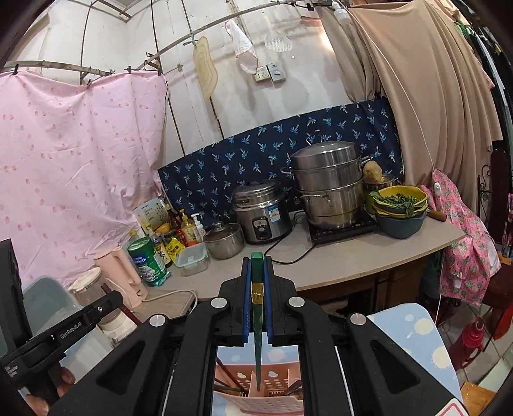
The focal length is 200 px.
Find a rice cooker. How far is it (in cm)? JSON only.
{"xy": [259, 201], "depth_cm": 84.5}
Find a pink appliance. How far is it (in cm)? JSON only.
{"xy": [120, 273], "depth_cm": 58.1}
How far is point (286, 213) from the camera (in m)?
0.913
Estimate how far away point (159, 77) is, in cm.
93.5
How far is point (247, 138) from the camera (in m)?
1.006
